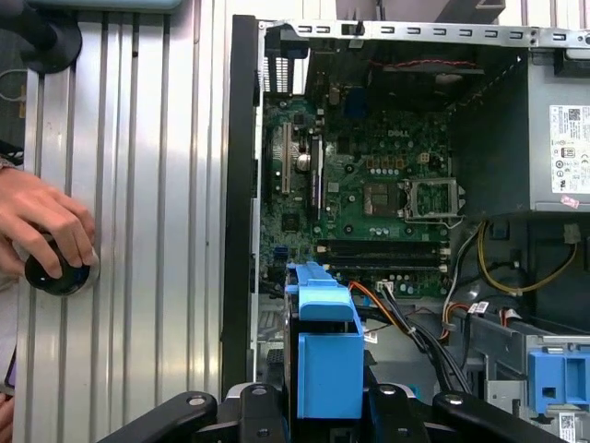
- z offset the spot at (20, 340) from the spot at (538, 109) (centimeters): 13.3
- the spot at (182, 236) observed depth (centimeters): 46.3
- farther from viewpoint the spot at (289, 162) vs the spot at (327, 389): spot at (289, 162)
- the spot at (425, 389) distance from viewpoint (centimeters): 45.7
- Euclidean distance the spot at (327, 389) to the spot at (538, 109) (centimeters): 32.7
